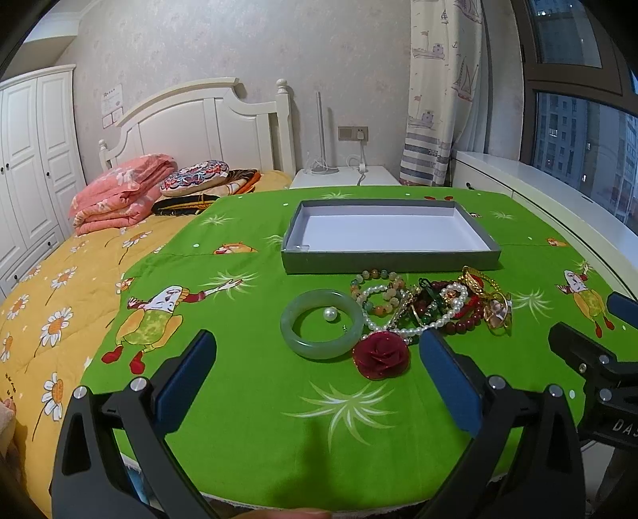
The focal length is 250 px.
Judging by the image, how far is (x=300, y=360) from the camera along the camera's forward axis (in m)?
0.20

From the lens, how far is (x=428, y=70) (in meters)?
0.79

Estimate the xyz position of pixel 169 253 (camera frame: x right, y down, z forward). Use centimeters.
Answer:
(-25.7, -1.6, 36.8)

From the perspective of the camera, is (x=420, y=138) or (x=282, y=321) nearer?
(x=282, y=321)

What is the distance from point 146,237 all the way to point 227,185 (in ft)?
1.50

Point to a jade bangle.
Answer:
[322,323]

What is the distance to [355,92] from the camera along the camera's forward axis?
1136 millimetres

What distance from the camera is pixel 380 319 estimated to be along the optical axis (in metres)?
0.23

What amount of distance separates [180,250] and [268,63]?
129.7 centimetres

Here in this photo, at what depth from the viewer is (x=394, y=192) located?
0.53 m

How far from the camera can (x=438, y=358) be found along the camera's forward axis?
0.09 metres

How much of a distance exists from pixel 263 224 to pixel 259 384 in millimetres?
300

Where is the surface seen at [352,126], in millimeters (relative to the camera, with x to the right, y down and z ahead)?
(195, -783, 1253)

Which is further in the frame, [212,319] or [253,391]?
[212,319]

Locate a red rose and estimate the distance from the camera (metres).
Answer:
(382, 354), 0.179 metres

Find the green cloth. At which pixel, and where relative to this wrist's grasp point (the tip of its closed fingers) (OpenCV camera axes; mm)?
(279, 399), offset (-30, 74, 42)

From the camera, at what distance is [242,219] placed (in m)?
0.46

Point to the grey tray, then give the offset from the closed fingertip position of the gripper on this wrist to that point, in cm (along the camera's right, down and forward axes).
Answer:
(391, 262), offset (8.7, -3.5, 15.2)

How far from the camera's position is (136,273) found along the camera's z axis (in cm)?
38.7

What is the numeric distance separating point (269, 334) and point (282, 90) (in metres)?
1.34
